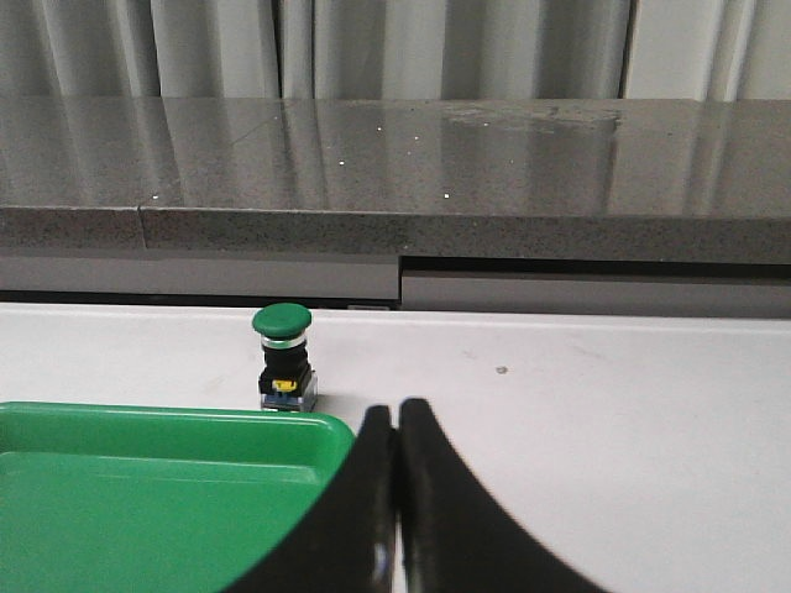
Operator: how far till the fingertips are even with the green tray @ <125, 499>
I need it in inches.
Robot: The green tray @ <125, 499> is 7.4 in ahead.
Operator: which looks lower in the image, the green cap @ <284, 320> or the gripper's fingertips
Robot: In the image, the gripper's fingertips appear lower than the green cap @ <284, 320>.
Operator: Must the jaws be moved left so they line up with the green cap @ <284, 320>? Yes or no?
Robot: Yes.
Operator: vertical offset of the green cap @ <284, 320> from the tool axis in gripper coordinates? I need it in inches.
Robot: Move the gripper 3.5 in down.
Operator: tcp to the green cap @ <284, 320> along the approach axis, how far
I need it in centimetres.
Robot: Looks like 25.7 cm.
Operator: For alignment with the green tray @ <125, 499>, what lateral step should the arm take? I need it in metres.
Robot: 0.158 m left.
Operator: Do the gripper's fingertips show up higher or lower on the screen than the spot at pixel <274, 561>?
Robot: The gripper's fingertips are higher in the frame.
